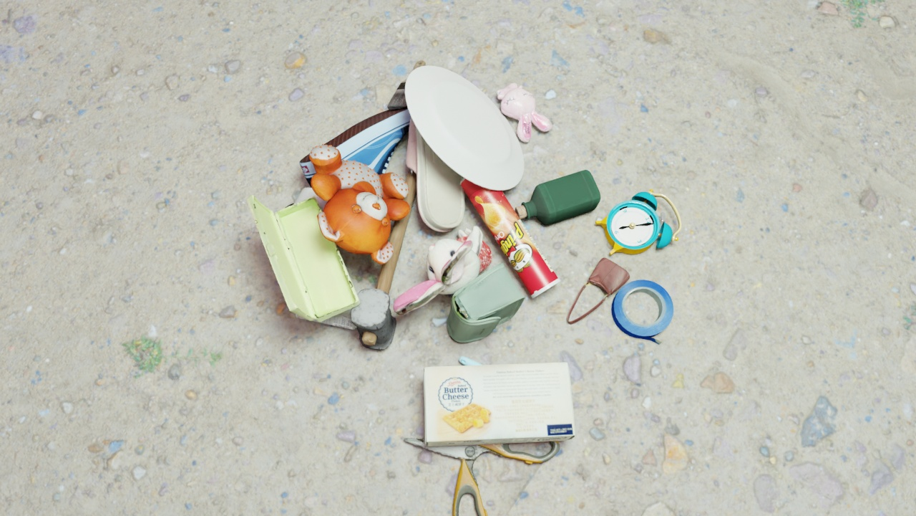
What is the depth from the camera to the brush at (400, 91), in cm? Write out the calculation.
Edges: (422, 61), (394, 110)
Actual span across the view: about 9.7 cm
Span in the image = sqrt((422 - 394)^2 + (110 - 61)^2) = 56 px
Focal length: about 660 px
Distance from the camera = focal length * actual span / span in the image = 660 * 9.7 / 56 = 114.3 cm
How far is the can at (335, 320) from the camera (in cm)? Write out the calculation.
Edges: (318, 323), (349, 313)
Actual span across the view: about 4.9 cm
Span in the image = sqrt((349 - 318)^2 + (323 - 313)^2) = 33 px
Distance from the camera = focal length * actual span / span in the image = 660 * 4.9 / 33 = 98.0 cm
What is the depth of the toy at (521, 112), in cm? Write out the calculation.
Edges: (512, 83), (544, 132)
Actual span across the view: about 10.0 cm
Span in the image = sqrt((544 - 512)^2 + (132 - 83)^2) = 59 px
Distance from the camera = focal length * actual span / span in the image = 660 * 10.0 / 59 = 111.9 cm
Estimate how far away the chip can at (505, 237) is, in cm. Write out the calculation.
Edges: (467, 179), (540, 294)
Actual span across the view: about 21.2 cm
Span in the image = sqrt((540 - 467)^2 + (294 - 179)^2) = 136 px
Distance from the camera = focal length * actual span / span in the image = 660 * 21.2 / 136 = 102.9 cm
